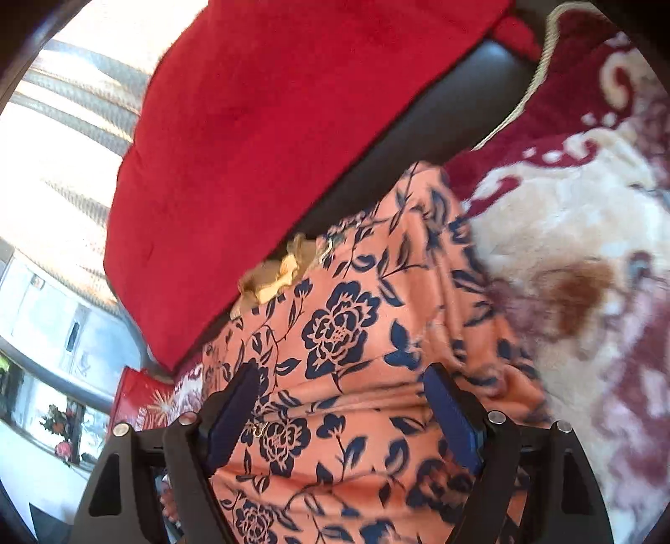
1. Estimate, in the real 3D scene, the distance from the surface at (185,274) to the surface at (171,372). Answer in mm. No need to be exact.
The actual distance between the surface at (185,274) and the surface at (171,372) is close to 489 millimetres.
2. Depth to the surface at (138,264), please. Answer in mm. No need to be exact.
The surface at (138,264) is at a depth of 551 millimetres.
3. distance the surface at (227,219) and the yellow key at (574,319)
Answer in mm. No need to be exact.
I don't see a yellow key.
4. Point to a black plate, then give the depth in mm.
I don't see any black plate in this image.
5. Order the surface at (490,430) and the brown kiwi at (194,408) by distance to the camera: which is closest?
There isn't a brown kiwi in this view.
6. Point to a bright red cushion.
(268,138)
